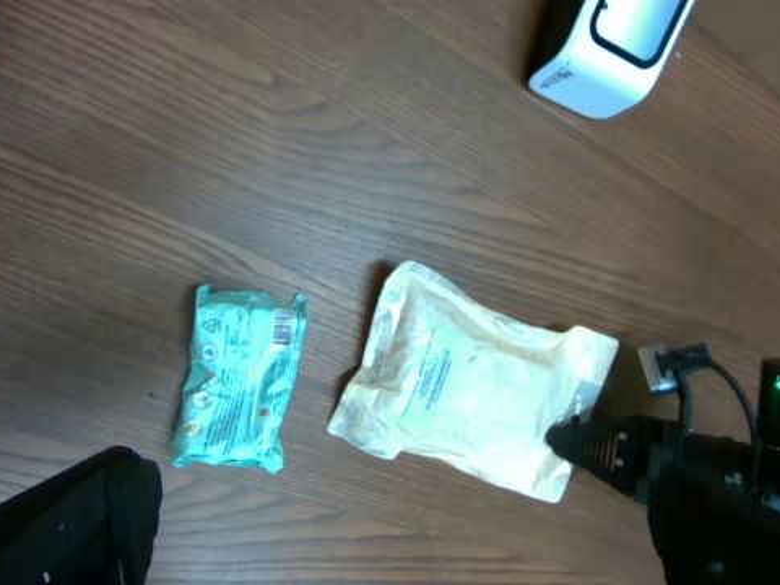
How much do the fingers need to go left or right to get in line with the green packet?
[A] right: 10.4 cm
[B] left: 10.4 cm
B
How much should the claw move across and up or down to aim at the white scanner?
[A] left: 15.5 cm and up: 7.2 cm
[B] right: 15.5 cm and up: 7.2 cm
[C] right: 15.5 cm and down: 7.2 cm
[D] left: 15.5 cm and down: 7.2 cm
B
how far forward along the gripper's pointing direction is the green packet relative to the finger tips
[A] 12.7 cm
[B] 7.0 cm
[C] 3.8 cm
[D] 23.2 cm
D
tcp to the white scanner along the approach axis, how far
[A] 72.0 cm
[B] 37.0 cm
[C] 19.0 cm
[D] 140.2 cm
B
